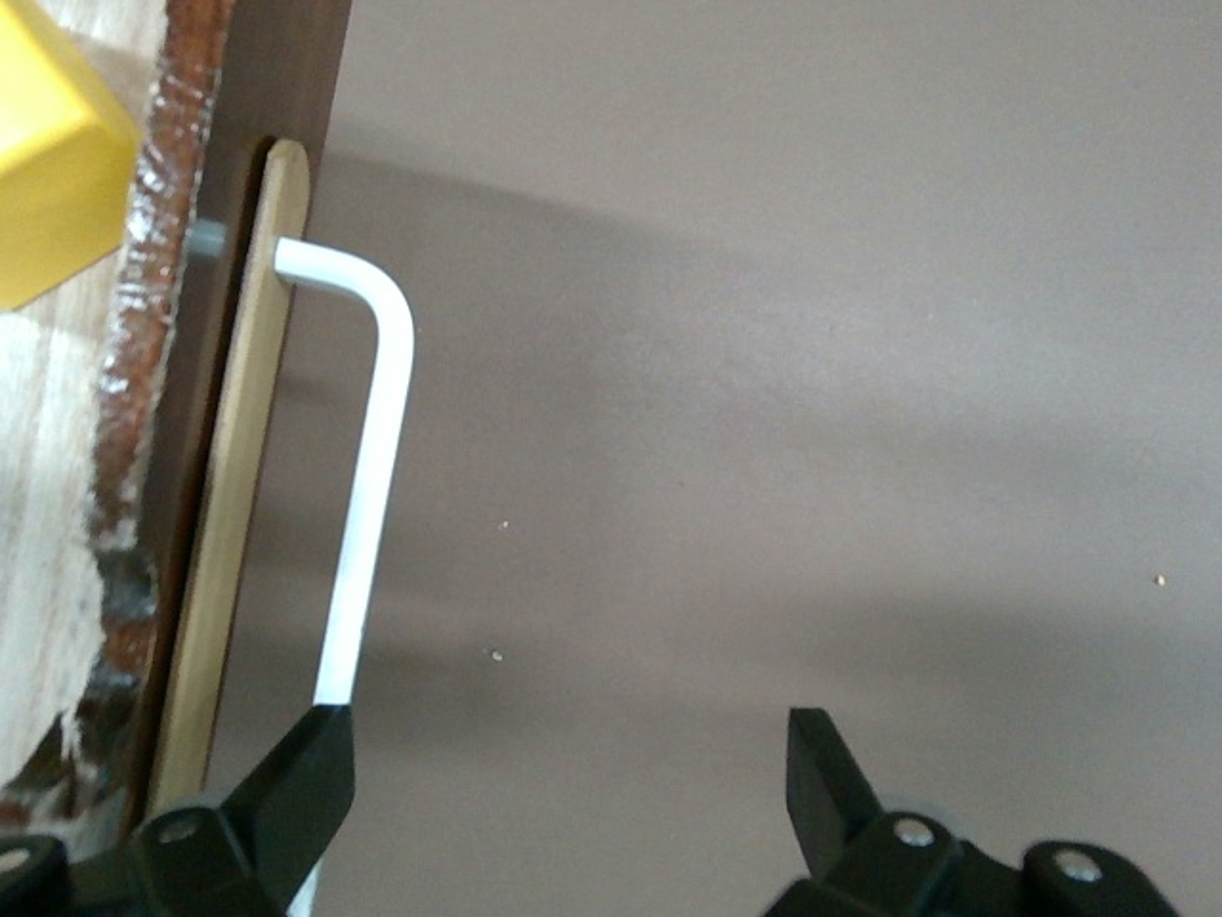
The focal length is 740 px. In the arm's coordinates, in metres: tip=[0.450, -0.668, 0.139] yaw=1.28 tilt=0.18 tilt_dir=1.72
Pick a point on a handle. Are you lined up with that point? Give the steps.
Handle: pixel (373, 478)
Where the gripper would land: (536, 612)
Offset right in the image ≈ -0.041 m
Offset up in the image ≈ 0.060 m
Image right, in the arm's axes = (cos(yaw), sin(yaw)) = (cos(1.28), sin(1.28)) = (0.287, 0.958)
Image up, in the arm's axes = (-sin(yaw), cos(yaw)) = (-0.958, 0.287)
Move = offset right * image right + offset up * image up = -0.041 * (0.287, 0.958) + 0.060 * (-0.958, 0.287) = (-0.069, -0.022) m
Target = tip + move = (0.450, -0.668) + (-0.069, -0.022) = (0.381, -0.690) m
Distance to move = sqrt((-0.069)^2 + (-0.022)^2) = 0.072 m
Lined up (within 0.02 m)? 0.072 >= 0.02, so no
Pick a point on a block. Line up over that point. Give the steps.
Block: pixel (48, 172)
Where the gripper would land: (536, 612)
Offset right in the image ≈ -0.096 m
Offset up in the image ≈ 0.118 m
Image right, in the arm's axes = (cos(yaw), sin(yaw)) = (cos(1.28), sin(1.28)) = (0.287, 0.958)
Image up, in the arm's axes = (-sin(yaw), cos(yaw)) = (-0.958, 0.287)
Move = offset right * image right + offset up * image up = -0.096 * (0.287, 0.958) + 0.118 * (-0.958, 0.287) = (-0.141, -0.058) m
Target = tip + move = (0.450, -0.668) + (-0.141, -0.058) = (0.309, -0.726) m
Distance to move = sqrt((-0.141)^2 + (-0.058)^2) = 0.152 m
Lined up to begin with (within 0.02 m)? 0.152 >= 0.02, so no
